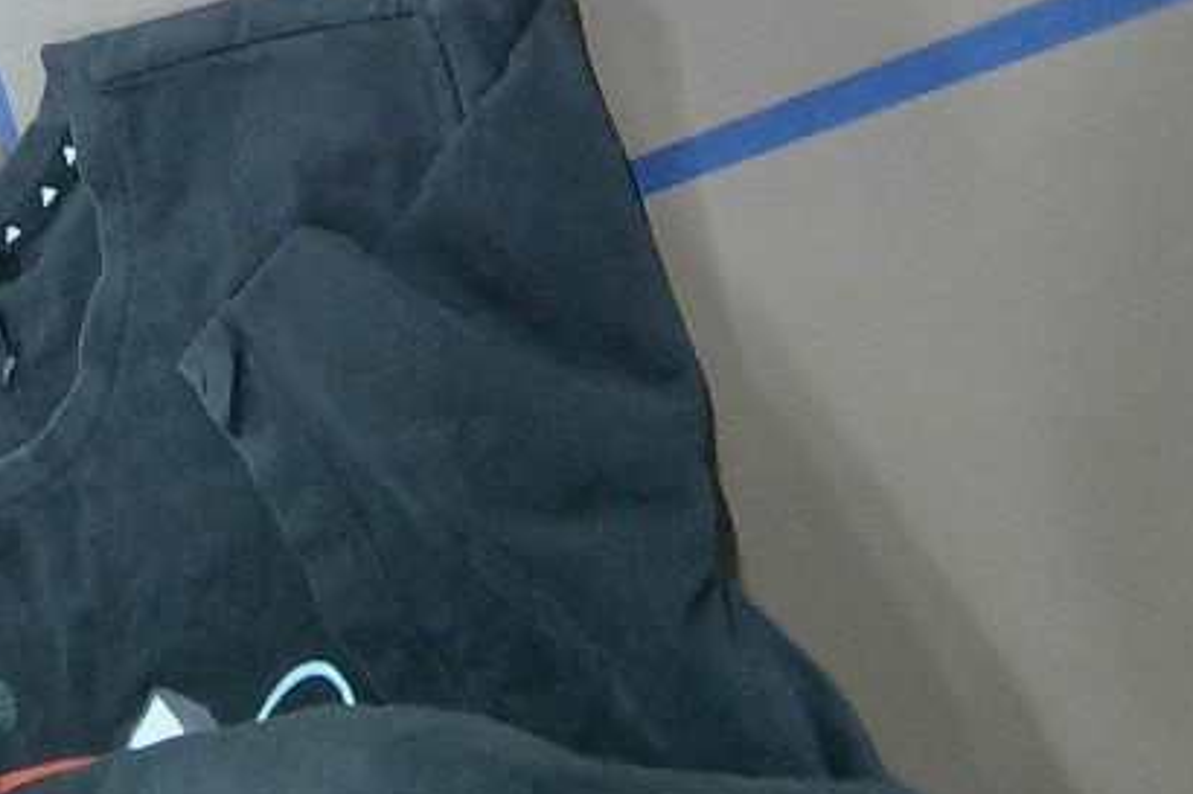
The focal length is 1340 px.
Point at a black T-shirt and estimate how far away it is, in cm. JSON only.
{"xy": [289, 367], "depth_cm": 38.7}
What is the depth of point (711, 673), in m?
0.330
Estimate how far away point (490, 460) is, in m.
0.355
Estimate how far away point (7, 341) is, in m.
0.461
